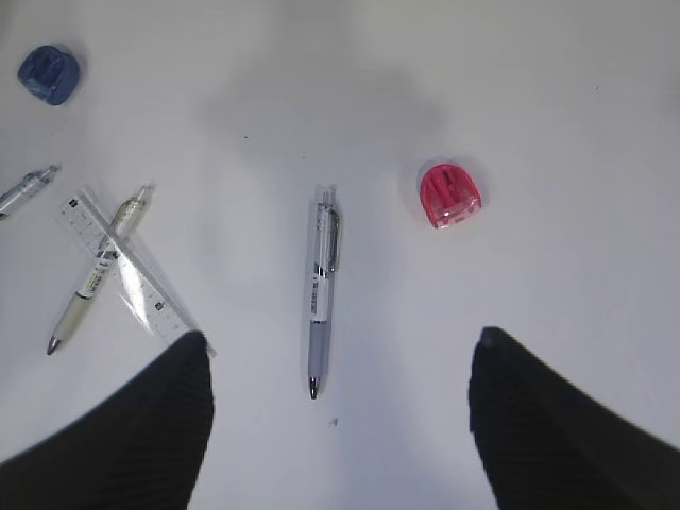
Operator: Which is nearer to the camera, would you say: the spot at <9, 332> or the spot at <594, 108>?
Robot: The spot at <594, 108>, I think.
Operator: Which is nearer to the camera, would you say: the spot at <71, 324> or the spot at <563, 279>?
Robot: The spot at <563, 279>, I think.
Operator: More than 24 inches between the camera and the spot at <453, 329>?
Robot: no
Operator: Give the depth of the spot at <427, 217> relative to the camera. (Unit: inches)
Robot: I'd say 14.4 inches.
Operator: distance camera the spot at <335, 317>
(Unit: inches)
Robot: It's about 14.9 inches away.
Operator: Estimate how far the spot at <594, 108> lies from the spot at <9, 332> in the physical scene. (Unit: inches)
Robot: Just about 18.5 inches.
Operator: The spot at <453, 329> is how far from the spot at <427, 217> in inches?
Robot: Around 3.2 inches, point to point.
